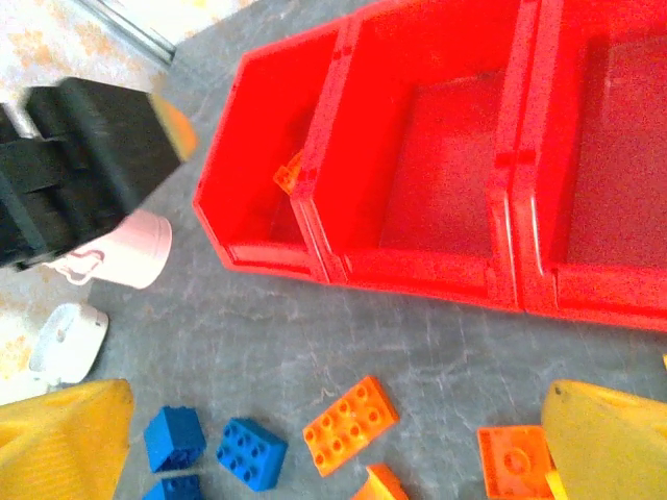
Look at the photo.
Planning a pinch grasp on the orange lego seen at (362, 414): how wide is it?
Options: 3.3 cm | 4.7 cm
3.3 cm
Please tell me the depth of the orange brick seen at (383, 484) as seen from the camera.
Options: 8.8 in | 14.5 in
8.8 in
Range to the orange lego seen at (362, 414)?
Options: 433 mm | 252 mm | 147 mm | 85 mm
252 mm
